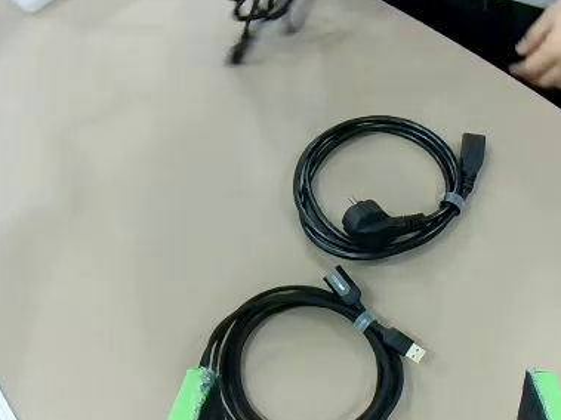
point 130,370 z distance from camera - 448 millimetres
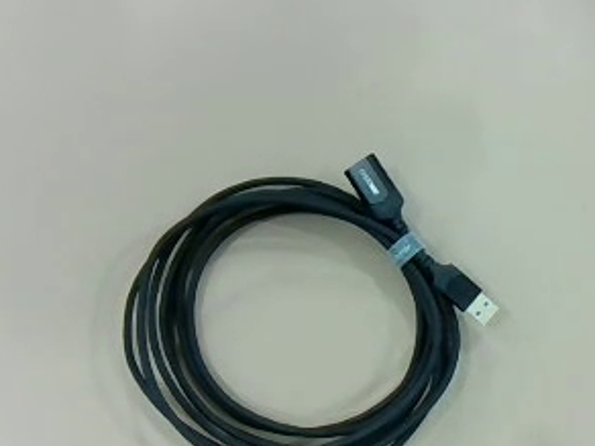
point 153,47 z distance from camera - 421 millimetres
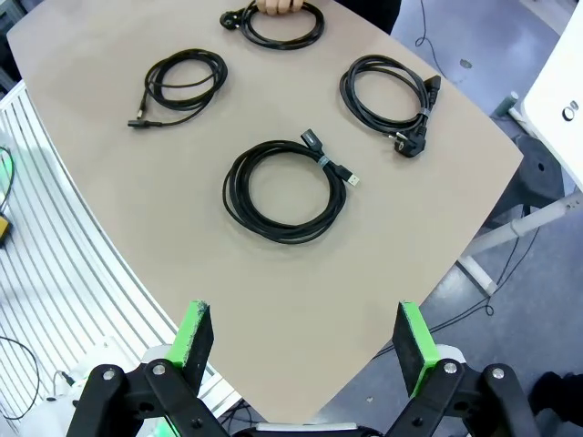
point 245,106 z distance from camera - 485 millimetres
